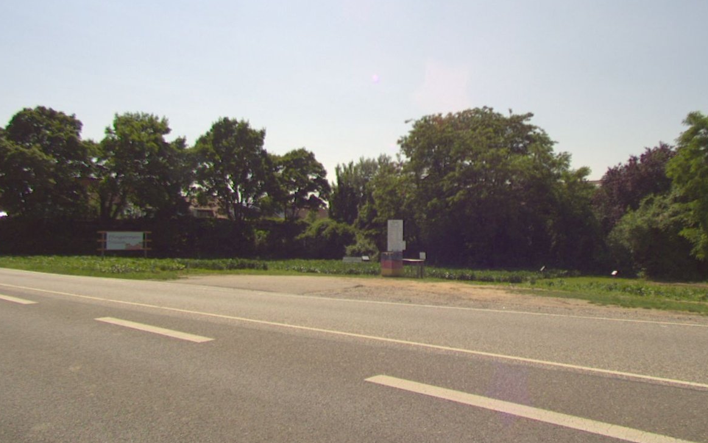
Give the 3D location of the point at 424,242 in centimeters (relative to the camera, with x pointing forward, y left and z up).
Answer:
(5916, -706, -201)

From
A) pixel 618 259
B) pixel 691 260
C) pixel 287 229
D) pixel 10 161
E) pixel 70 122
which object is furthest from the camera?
pixel 287 229

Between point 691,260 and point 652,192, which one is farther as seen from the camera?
point 652,192

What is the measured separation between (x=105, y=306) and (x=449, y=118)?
47362 mm

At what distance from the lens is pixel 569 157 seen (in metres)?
59.4

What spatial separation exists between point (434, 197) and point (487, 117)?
11.3m

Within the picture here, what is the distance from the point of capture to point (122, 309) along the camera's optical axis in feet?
38.4

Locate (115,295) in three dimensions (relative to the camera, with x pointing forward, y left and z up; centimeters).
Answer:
(1464, 548, -165)

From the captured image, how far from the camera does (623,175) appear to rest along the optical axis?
48884 mm

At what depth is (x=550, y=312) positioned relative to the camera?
12.3 m

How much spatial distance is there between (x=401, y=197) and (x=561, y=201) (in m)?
13.9

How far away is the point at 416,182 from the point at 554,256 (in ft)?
45.5

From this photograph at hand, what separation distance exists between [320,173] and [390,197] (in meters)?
19.9

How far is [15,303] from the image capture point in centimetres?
1275

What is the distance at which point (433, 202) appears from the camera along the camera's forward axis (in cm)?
5209

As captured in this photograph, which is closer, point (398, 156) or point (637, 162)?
point (637, 162)

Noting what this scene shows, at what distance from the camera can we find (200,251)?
6729cm

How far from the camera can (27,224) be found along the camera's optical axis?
50370 millimetres

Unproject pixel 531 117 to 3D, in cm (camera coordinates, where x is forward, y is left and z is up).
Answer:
(5338, -1604, 906)

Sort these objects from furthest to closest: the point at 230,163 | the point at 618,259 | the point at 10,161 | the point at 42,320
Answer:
the point at 230,163, the point at 10,161, the point at 618,259, the point at 42,320

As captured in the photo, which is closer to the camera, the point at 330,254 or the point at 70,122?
the point at 70,122

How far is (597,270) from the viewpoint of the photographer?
4617 cm

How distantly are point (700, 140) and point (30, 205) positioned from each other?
48.9m
